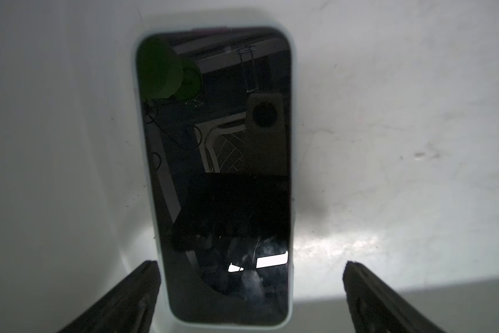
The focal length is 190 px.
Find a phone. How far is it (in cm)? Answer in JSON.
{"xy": [215, 76], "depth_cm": 9.4}
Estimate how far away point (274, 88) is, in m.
0.093
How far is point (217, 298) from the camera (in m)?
0.120
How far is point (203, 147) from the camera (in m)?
0.102
